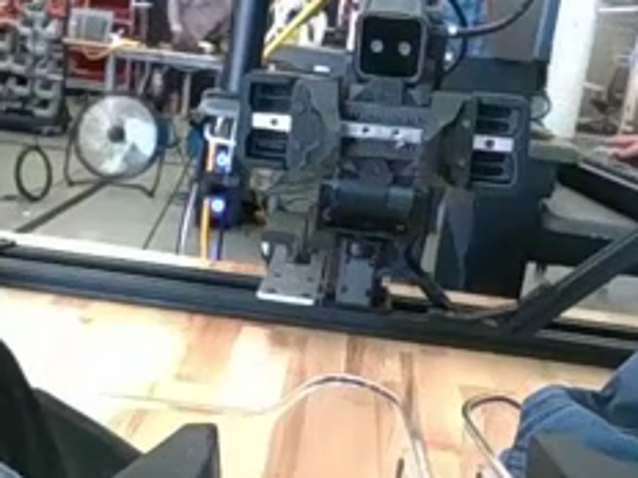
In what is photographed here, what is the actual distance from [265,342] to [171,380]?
11.5 cm

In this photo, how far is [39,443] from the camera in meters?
0.338

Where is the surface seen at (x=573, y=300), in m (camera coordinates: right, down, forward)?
(0.207, 0.051, 0.726)

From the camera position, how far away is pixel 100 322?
72.0 centimetres

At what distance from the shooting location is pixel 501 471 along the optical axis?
335 mm

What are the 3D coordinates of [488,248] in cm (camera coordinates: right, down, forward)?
(15.8, 1.0, 83.8)

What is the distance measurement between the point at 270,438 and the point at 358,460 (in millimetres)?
58

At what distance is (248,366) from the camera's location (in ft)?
2.193

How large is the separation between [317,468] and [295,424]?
5.7 centimetres

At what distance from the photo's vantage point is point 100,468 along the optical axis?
0.350 meters

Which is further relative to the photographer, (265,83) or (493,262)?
(493,262)

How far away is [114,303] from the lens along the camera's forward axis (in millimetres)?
770

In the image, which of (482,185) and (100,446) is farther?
(482,185)

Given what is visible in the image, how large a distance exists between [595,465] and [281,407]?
51.6 cm

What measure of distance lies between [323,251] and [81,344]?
0.217 metres

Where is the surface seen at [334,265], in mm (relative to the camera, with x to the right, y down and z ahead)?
(13, 23, 762)

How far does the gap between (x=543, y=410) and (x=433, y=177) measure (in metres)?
0.278

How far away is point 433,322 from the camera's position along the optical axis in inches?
29.54

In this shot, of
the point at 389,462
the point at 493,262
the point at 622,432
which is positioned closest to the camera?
the point at 622,432

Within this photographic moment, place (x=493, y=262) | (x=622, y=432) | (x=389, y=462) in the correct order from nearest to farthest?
(x=622, y=432), (x=389, y=462), (x=493, y=262)

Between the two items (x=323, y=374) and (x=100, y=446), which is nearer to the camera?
(x=100, y=446)

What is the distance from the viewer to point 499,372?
2.341 feet

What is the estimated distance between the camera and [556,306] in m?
0.730
